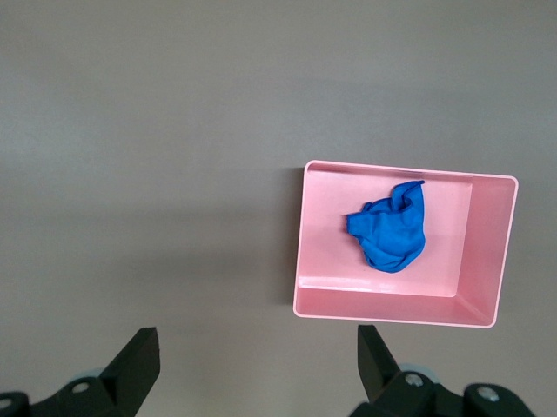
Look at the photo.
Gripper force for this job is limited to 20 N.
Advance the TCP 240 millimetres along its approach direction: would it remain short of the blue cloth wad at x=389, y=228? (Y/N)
Y.
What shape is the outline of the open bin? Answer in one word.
Rectangular
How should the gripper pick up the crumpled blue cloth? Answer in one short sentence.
Pinch a raised fold of the cloth and lift it straight up.
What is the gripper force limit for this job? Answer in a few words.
20 N
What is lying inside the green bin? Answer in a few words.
The bin is pink, not green; it holds a crumpled cloth.
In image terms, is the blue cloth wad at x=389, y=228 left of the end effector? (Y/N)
N.
